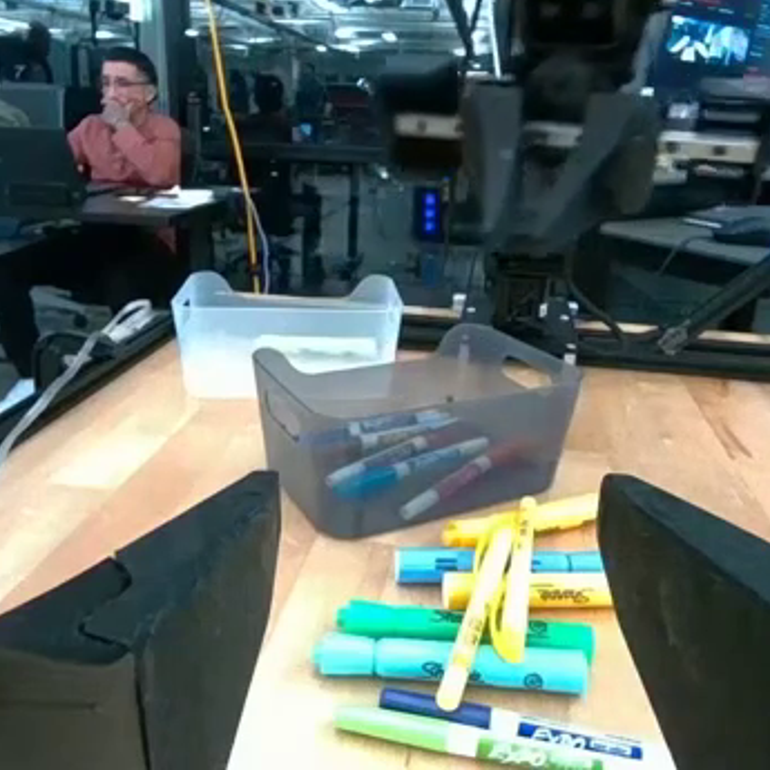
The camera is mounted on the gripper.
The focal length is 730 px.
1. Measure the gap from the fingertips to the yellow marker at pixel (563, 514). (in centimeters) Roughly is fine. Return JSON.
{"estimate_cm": 35}
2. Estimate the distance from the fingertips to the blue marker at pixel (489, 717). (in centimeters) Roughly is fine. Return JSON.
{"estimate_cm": 22}
